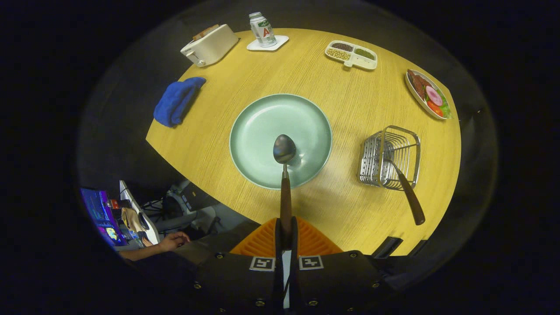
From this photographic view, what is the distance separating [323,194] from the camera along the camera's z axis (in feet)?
0.86

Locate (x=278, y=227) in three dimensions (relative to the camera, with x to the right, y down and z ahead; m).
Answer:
(-0.005, 0.065, 0.115)

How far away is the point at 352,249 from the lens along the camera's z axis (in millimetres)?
235

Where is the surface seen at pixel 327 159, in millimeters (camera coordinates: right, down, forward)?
(75, -8, 239)

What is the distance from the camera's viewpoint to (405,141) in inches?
9.05

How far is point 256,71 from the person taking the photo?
0.32 m

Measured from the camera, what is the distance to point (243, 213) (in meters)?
0.29

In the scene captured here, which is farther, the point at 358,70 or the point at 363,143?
the point at 358,70

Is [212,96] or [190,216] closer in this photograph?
[212,96]

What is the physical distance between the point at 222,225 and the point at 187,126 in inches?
45.08

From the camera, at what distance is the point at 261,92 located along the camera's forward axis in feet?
1.02

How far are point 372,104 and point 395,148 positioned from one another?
5.00 inches

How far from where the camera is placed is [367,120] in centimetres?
25.6

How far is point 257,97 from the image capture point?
311 mm

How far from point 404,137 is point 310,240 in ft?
1.01

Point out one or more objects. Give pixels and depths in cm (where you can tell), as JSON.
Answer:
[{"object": "plate", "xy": [262, 127], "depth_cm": 29.3}, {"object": "spoon", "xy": [284, 151]}, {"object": "wooden table", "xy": [210, 144], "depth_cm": 32.6}]

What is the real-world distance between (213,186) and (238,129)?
0.540 ft

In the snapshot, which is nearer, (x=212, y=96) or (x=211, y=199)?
(x=212, y=96)
